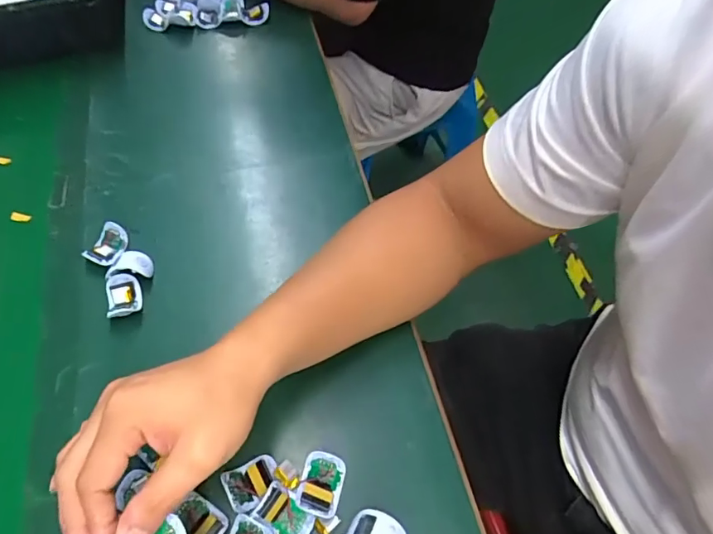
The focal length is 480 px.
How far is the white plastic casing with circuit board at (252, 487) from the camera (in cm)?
35.8
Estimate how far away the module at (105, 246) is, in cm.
48.0
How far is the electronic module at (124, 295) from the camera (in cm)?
45.0
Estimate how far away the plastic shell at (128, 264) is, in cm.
46.5
